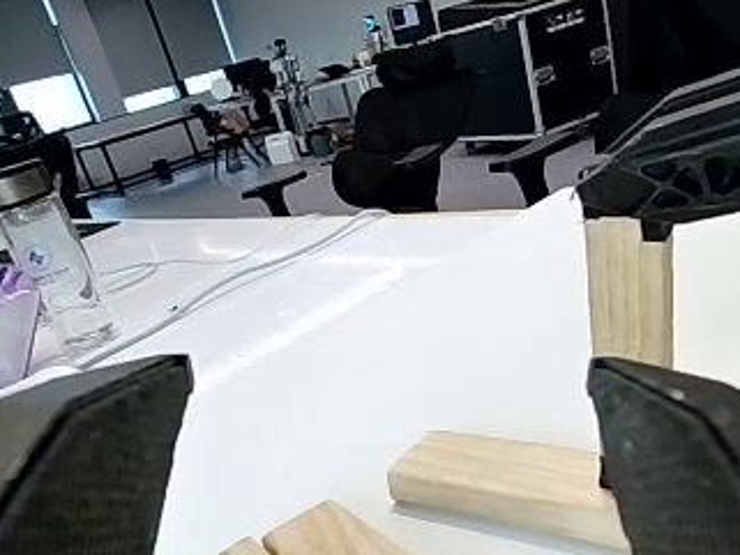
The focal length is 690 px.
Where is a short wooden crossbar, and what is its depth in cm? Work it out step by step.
Position in the image: (630, 293)
Endpoints: (589, 292), (671, 292)
Apparent span = 671 - 589 = 82 px
Actual span ~ 2.2 cm
Distance from the camera = focal length * actual span / apparent span = 690 * 2.2 / 82 = 18.5 cm
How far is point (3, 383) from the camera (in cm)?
62.2
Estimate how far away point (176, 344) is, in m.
0.625
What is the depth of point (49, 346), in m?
0.702
